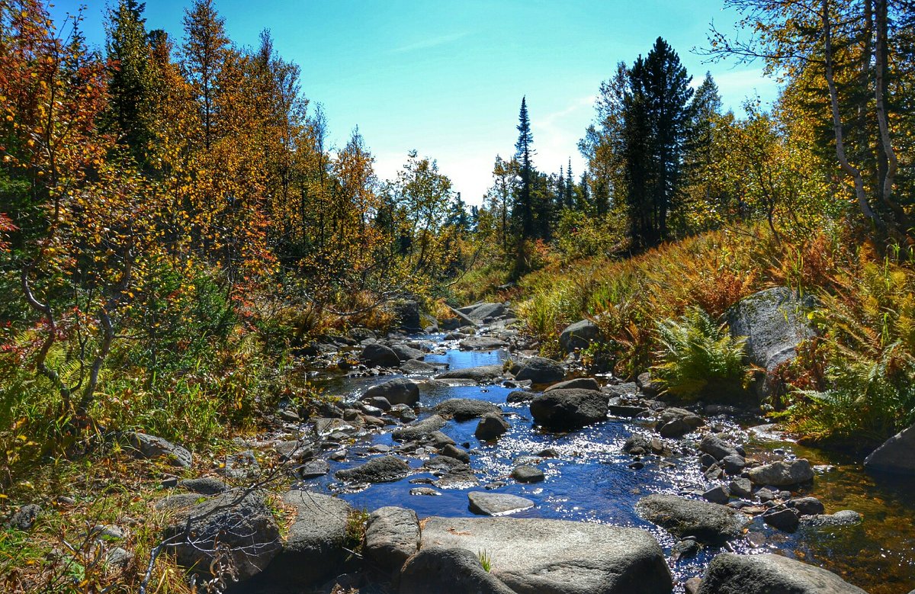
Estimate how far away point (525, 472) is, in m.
6.359
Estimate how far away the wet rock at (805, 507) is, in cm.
501.2
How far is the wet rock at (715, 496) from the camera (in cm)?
542.2
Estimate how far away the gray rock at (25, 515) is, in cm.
377.1
